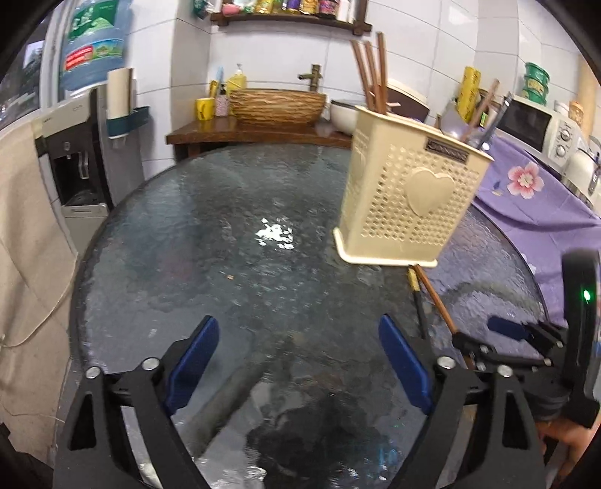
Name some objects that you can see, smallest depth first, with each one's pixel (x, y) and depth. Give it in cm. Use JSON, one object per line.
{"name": "wooden chopstick", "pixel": [375, 82], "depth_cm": 17.0}
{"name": "cream plastic utensil holder", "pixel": [409, 184], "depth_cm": 18.1}
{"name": "wooden chopstick", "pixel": [370, 100], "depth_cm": 18.4}
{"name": "wooden chopstick", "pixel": [442, 310], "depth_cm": 19.9}
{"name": "woven basin", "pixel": [261, 106], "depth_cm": 65.3}
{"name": "yellow cup", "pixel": [205, 107], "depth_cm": 81.6}
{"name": "yellow soap bottle", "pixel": [238, 81], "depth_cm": 83.7}

